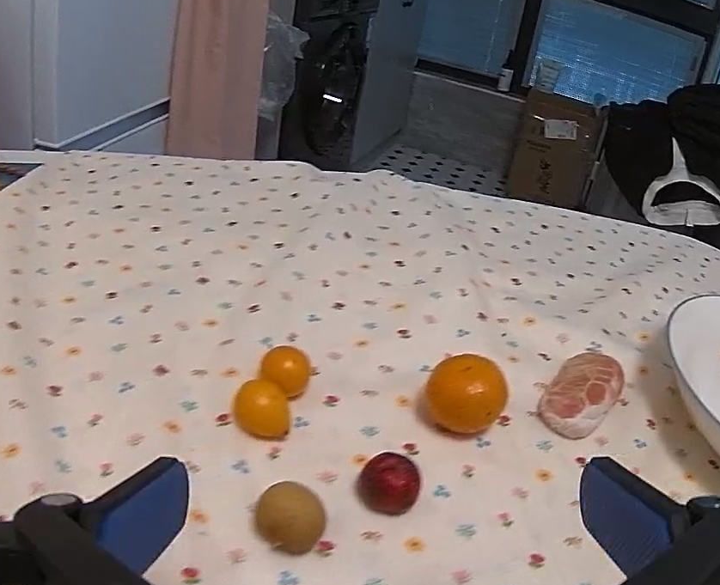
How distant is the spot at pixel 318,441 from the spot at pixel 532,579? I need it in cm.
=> 11.5 cm
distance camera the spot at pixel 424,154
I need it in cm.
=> 288.4 cm
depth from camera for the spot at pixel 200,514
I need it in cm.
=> 24.3 cm
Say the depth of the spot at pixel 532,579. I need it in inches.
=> 9.4 in
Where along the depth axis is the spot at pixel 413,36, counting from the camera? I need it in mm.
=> 2607 mm
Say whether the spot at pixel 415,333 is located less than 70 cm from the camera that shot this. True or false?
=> True
